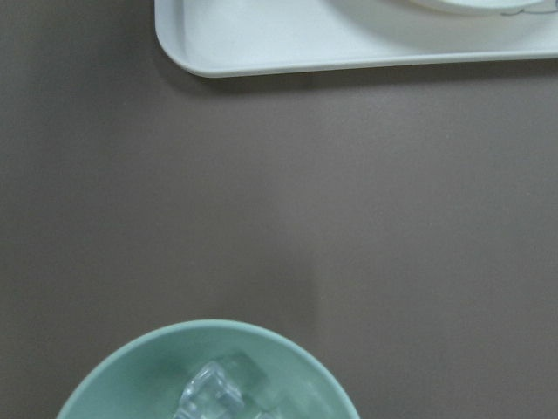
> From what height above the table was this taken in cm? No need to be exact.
23
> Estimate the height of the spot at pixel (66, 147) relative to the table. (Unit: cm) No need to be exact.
0
